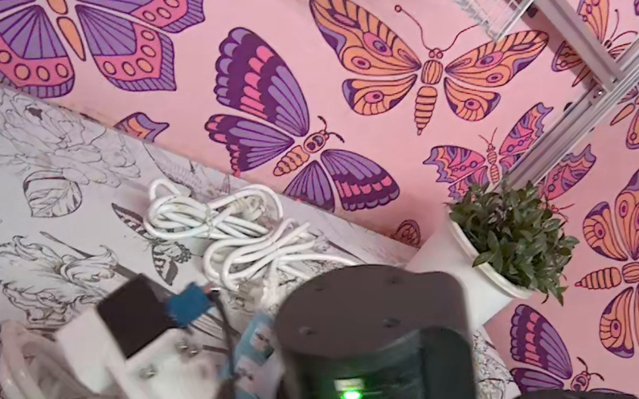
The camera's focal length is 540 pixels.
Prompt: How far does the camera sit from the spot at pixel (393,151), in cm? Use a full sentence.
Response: The depth of the spot at pixel (393,151) is 81.6 centimetres.

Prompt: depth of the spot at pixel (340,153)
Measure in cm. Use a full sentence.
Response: Looking through the camera, the spot at pixel (340,153) is about 78.6 centimetres away.

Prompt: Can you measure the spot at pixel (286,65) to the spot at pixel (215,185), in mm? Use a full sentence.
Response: The straight-line distance between the spot at pixel (286,65) and the spot at pixel (215,185) is 157 millimetres.

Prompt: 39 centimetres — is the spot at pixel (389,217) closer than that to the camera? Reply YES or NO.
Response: NO

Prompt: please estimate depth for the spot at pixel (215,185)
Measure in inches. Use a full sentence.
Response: The distance from the camera to the spot at pixel (215,185) is 26.2 inches.

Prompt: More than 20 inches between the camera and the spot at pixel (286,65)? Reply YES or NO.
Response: YES

